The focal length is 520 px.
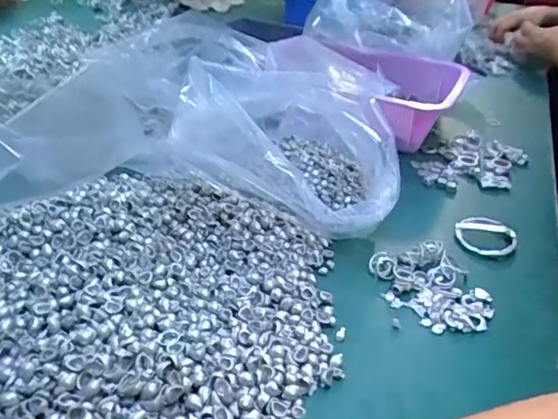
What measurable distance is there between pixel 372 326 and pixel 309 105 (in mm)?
246

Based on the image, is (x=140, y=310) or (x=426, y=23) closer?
(x=140, y=310)

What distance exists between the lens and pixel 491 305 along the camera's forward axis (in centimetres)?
43.8

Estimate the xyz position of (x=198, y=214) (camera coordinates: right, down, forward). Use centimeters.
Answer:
(-8.0, 0.5, 51.2)

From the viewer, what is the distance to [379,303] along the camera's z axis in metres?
0.444

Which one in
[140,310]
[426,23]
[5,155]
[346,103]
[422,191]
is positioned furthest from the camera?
[426,23]

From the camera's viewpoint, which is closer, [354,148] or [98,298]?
[98,298]

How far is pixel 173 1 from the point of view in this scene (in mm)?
1302

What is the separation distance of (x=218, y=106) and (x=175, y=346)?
210mm

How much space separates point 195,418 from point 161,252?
16.5cm

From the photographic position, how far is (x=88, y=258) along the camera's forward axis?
415mm

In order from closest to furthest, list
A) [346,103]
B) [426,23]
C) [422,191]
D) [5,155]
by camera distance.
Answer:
[5,155]
[346,103]
[422,191]
[426,23]

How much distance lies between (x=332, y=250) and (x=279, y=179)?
87 mm

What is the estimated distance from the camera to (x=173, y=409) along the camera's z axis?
33.3cm

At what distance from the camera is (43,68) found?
2.687 ft

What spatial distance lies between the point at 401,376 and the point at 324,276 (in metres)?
0.116

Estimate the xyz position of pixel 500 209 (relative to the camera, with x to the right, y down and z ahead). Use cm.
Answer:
(23.7, 0.0, 55.1)

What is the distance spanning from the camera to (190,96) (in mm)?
472

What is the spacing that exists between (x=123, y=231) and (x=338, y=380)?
0.220m

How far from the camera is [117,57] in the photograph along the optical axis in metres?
0.616

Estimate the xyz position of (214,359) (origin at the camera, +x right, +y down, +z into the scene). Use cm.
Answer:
(-4.6, 10.6, 36.5)

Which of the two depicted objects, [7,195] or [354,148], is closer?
[7,195]

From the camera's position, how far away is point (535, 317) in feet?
1.413
